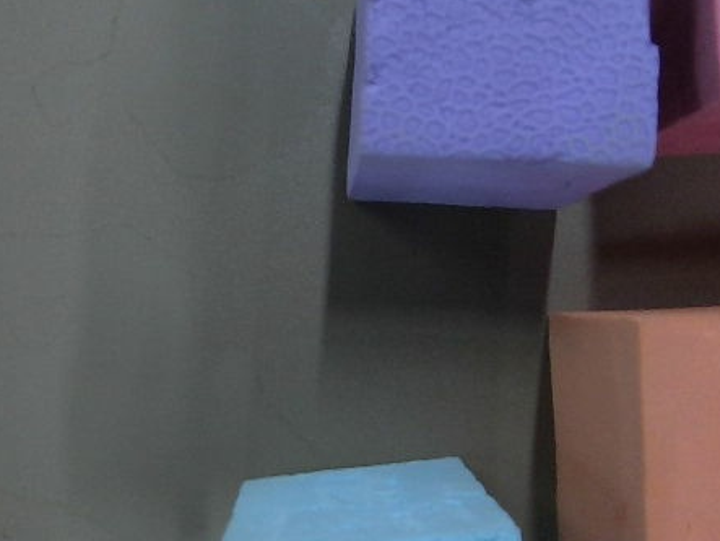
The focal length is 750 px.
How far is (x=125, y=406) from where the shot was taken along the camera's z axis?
0.202 m

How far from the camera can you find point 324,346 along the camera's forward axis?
206mm

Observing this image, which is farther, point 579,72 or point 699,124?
point 699,124

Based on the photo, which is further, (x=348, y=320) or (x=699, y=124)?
(x=348, y=320)

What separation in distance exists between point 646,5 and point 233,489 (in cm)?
15.4

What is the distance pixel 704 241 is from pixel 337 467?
0.392 ft

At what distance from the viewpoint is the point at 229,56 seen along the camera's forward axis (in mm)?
208

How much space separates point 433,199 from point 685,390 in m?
0.079

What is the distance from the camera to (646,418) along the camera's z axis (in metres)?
0.150

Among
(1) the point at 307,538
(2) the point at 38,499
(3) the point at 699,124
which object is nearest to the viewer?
(1) the point at 307,538

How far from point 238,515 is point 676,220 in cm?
14.2

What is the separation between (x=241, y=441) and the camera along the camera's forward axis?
0.203 metres

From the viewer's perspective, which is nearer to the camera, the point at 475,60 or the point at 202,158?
the point at 475,60

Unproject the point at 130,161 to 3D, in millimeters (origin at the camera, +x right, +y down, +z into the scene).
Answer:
(-64, -30, 206)

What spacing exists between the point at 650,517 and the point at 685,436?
0.017m

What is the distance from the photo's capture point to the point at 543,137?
15.0 cm

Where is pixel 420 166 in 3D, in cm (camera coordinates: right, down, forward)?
(1.3, -2.2, 15.7)

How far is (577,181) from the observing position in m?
0.168

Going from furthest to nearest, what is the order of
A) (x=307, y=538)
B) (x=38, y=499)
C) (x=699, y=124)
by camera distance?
(x=38, y=499) > (x=699, y=124) > (x=307, y=538)

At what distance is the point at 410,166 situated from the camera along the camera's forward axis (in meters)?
0.157

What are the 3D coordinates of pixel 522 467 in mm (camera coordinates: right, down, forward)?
(44, 53, 206)

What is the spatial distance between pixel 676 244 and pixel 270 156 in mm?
116

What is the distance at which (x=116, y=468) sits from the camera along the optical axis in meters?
0.201
